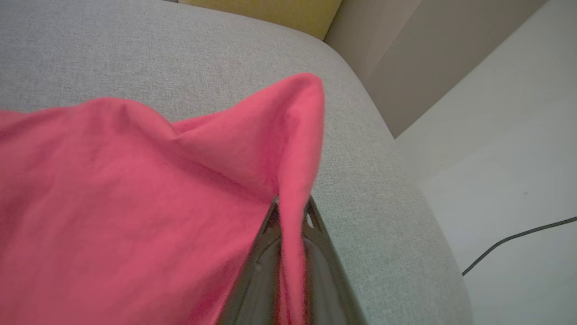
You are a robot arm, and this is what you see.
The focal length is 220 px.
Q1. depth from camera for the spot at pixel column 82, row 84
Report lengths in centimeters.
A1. The distance between the lens and the spot at pixel column 82, row 84 is 17.9 centimeters.

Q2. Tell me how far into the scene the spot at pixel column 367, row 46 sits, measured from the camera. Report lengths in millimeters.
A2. The spot at pixel column 367, row 46 is at a depth of 413 millimeters.

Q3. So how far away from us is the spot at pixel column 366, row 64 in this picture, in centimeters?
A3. From the viewpoint of this photo, the spot at pixel column 366, row 64 is 42.0 centimeters away.

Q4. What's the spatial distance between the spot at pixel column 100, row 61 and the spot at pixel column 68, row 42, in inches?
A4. distance from the spot at pixel column 100, row 61 to the spot at pixel column 68, row 42 is roughly 1.6 inches

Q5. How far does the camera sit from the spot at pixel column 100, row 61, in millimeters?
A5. From the lens, the spot at pixel column 100, row 61 is about 199 millimeters away.

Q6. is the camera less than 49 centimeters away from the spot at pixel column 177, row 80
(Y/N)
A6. Y

